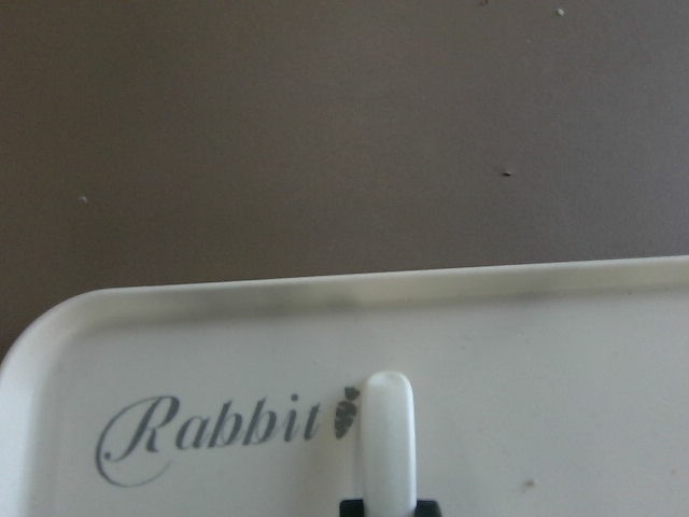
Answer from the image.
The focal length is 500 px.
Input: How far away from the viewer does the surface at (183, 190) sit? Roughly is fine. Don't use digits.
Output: Twenty centimetres.
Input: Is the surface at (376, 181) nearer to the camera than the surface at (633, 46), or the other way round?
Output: The surface at (376, 181).
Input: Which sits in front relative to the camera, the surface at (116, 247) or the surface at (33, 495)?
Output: The surface at (33, 495).
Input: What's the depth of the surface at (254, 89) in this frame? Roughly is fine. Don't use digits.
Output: Twenty-two centimetres.
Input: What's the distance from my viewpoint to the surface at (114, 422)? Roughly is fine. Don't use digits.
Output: Seventeen centimetres.
